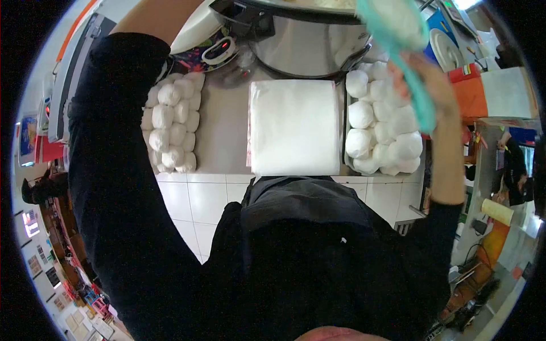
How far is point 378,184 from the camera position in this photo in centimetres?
134.0

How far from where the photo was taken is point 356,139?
0.444 metres

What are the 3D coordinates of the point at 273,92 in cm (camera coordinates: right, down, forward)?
(-1.8, -25.2, 48.8)

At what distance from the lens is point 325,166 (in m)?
0.513

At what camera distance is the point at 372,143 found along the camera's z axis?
0.450m

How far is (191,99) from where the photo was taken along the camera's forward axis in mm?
454

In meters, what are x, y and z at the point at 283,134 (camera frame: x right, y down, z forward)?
(0.010, -0.122, 0.511)

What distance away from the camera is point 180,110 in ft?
1.408

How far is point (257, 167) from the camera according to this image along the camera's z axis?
1.738 feet

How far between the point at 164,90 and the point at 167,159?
0.216 m

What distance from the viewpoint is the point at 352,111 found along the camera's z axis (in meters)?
0.453

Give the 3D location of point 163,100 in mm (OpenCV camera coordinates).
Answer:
(-347, -225, 402)

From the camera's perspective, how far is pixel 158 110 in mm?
401
